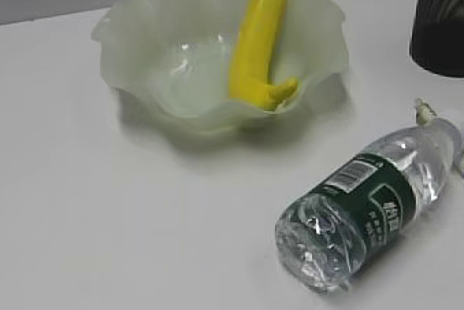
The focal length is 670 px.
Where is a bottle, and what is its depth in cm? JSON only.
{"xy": [346, 220], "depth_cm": 40.8}
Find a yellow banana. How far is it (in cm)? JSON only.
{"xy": [262, 25], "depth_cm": 57.6}
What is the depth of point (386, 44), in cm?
63.5
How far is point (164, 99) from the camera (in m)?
0.587
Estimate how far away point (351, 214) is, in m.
0.409
